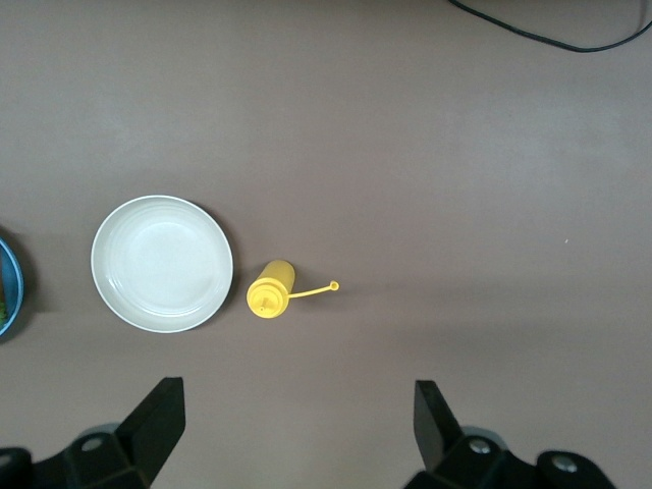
From the camera's viewpoint, the closer of the spot at column 627, row 433 and the spot at column 524, row 17 is the spot at column 524, row 17.
The depth at the spot at column 32, row 258 is 57.2 cm.
Between the spot at column 433, row 455 and the spot at column 454, row 98, the one lying at greater depth is the spot at column 454, row 98.
In camera coordinates, the spot at column 361, row 400 has a depth of 62.0 cm.
Along the camera's viewing axis, the spot at column 502, row 130 is 57.2 cm out.
The spot at column 361, row 400 and the spot at column 502, row 130 are 46.2 cm apart.
As the crow flies, the spot at column 433, row 455 to the spot at column 524, row 17 is 63.0 cm.
The actual distance between the spot at column 454, row 98 and the spot at column 32, row 258 is close to 65.8 cm.
